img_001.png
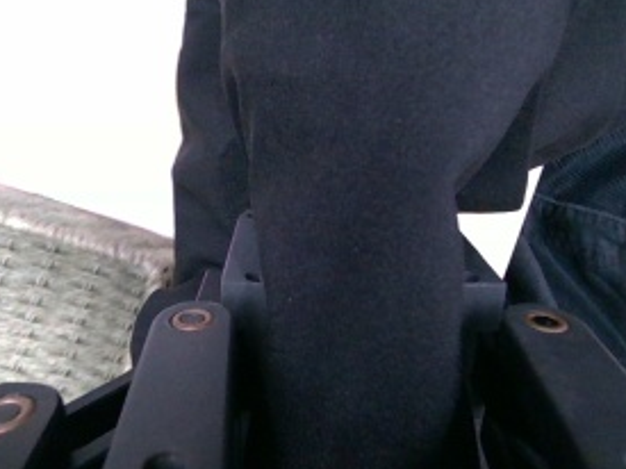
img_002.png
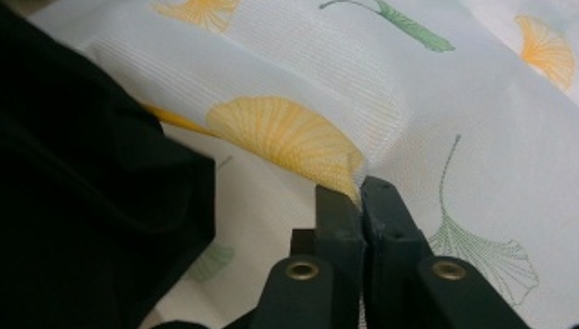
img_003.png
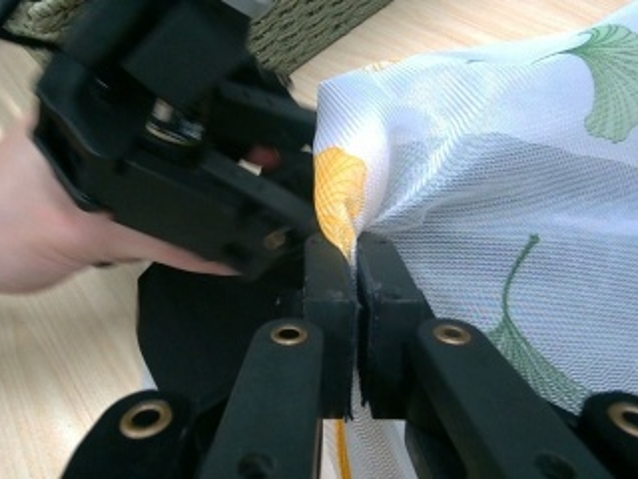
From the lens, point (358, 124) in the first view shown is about 7 centimetres away.
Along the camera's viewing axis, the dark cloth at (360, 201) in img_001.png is 7 centimetres out.
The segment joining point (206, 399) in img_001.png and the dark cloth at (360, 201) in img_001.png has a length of 3 centimetres.
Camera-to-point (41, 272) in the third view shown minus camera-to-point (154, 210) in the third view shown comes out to 3 centimetres.
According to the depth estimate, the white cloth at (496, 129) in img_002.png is 21 centimetres from the camera.
